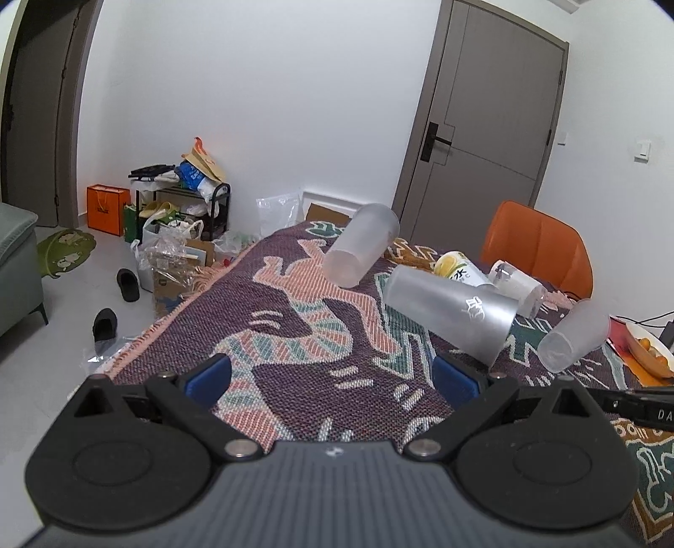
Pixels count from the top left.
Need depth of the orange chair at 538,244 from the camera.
Roughly 86.1 cm.
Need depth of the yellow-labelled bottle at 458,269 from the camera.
Roughly 40.5 cm.
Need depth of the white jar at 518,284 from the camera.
Roughly 43.3 cm.
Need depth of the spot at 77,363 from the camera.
Roughly 94.9 cm.
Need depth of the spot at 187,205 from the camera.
Roughly 174.6 cm.
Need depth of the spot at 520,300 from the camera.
Roughly 43.2 cm.
